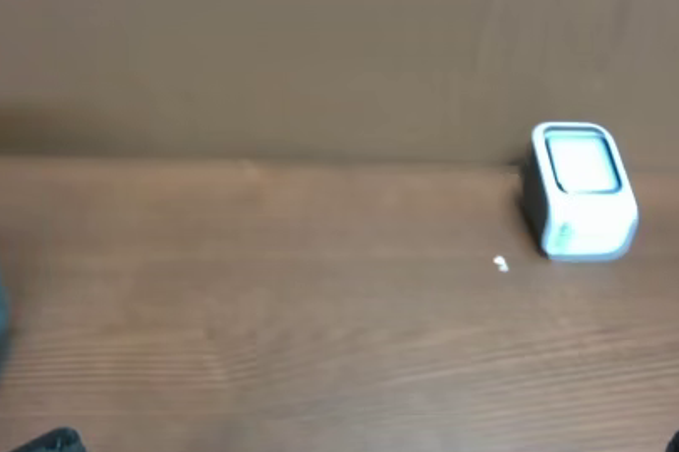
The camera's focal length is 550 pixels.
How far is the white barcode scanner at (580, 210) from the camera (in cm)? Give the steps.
Physical size ≈ 14.0 cm
Endpoints: (580, 123), (580, 260)
Size in the image = 260 − 123 = 137 px
Distance from the camera = focal length × physical size / size in the image = 550 × 14.0 / 137 = 56.2 cm
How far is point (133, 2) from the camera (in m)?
0.518
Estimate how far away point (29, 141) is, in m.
0.628
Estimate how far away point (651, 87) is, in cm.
59.8
